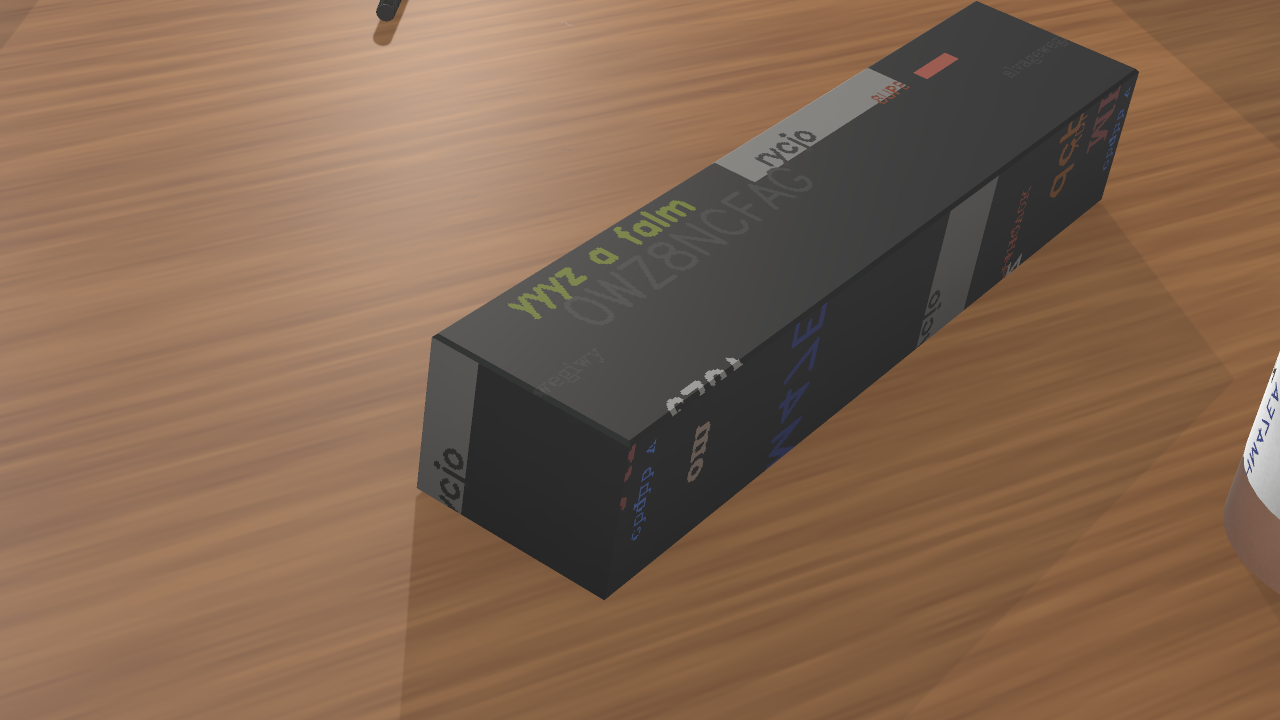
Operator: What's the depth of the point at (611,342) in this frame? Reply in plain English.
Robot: Around 42.6 centimeters.
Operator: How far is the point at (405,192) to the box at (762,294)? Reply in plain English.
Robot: Close to 11.6 centimeters.
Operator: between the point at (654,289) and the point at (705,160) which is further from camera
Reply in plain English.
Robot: The point at (705,160), by depth.
